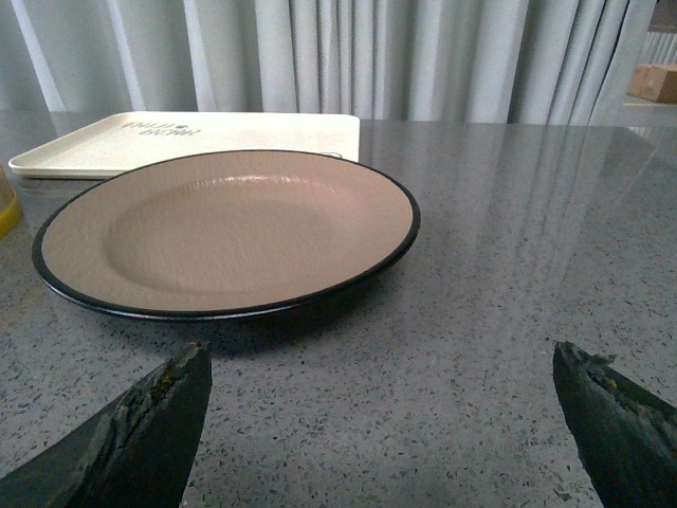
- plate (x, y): <227, 229>
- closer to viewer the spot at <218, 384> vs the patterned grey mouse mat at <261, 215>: Not in this picture
